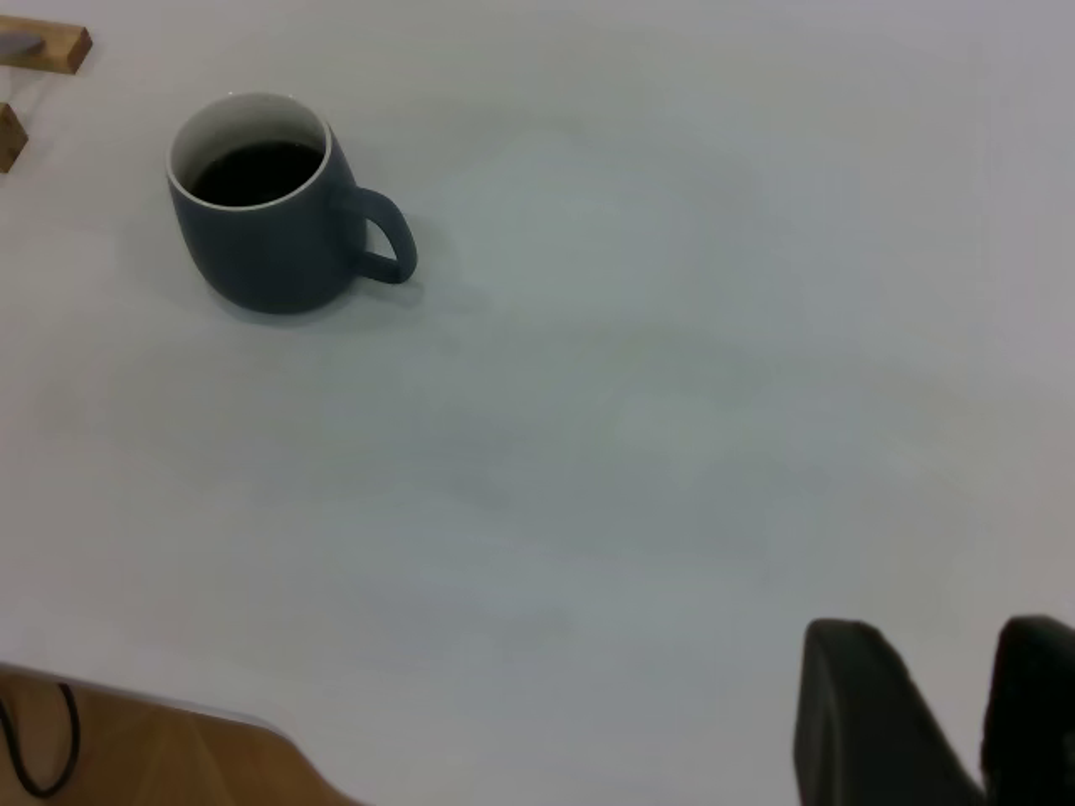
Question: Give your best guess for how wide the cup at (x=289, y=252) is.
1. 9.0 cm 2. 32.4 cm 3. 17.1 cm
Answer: 1

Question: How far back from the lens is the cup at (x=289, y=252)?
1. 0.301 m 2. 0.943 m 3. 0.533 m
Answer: 3

